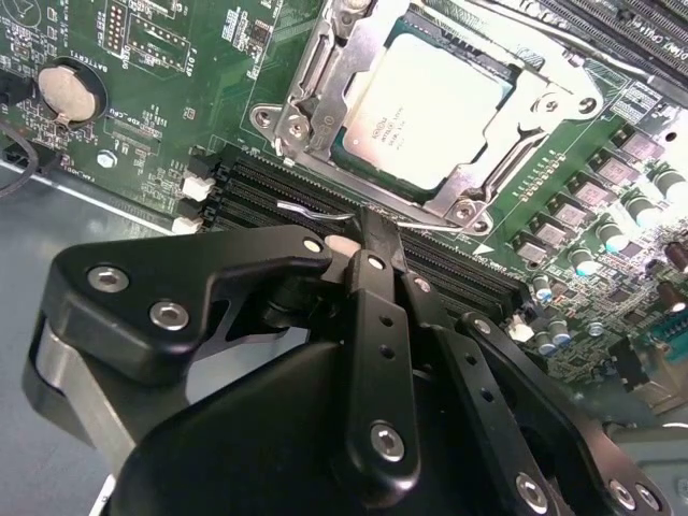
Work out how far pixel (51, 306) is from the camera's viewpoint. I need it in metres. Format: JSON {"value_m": 0.068}
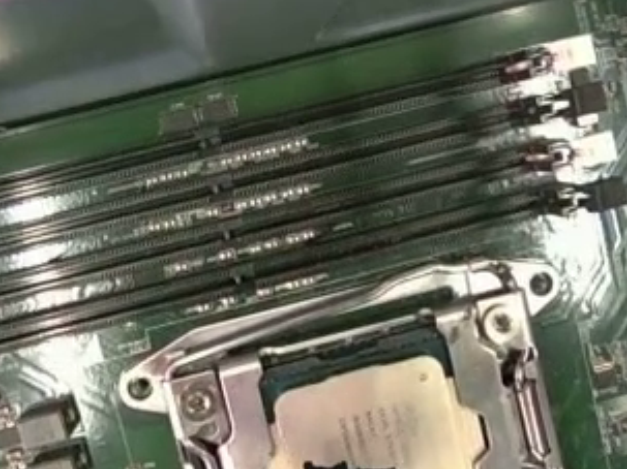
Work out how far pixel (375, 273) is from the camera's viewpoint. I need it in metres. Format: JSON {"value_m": 0.188}
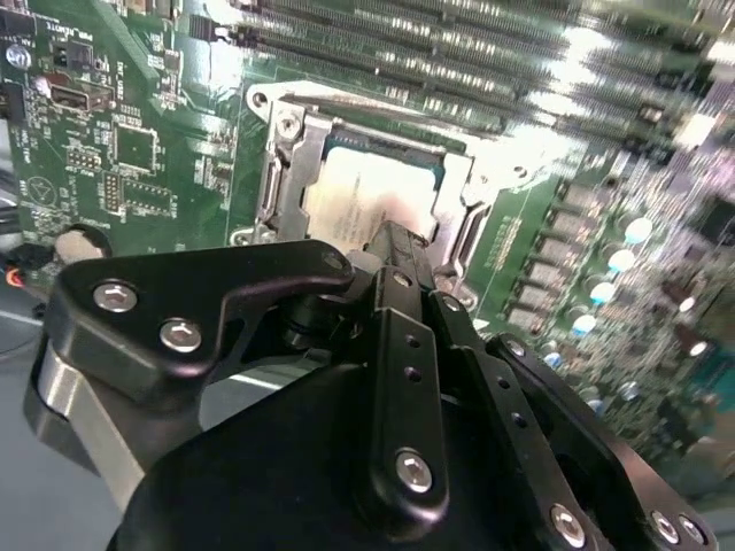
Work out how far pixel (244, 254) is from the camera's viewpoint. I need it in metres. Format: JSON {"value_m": 0.097}
